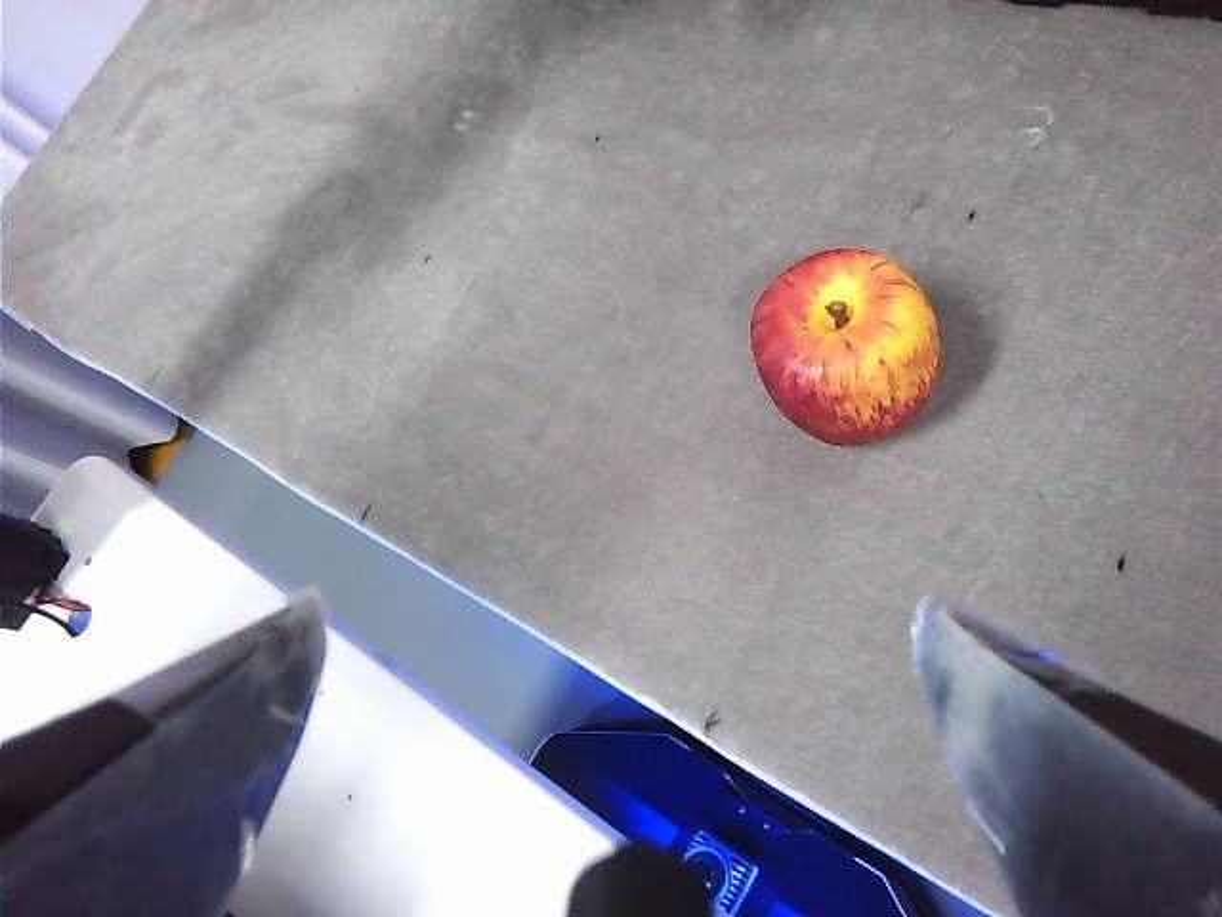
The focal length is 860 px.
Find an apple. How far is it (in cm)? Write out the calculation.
Location: (846, 348)
Edges: (791, 266), (903, 423)
Size in pixels = sqrt((903 - 791)^2 + (423 - 266)^2) = 193 px
True size ≈ 7.5 cm
Depth = focal length * true size / size in pixels = 860 * 7.5 / 193 = 33.4 cm
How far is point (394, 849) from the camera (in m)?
0.377
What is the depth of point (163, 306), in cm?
59.0
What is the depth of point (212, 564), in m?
0.485
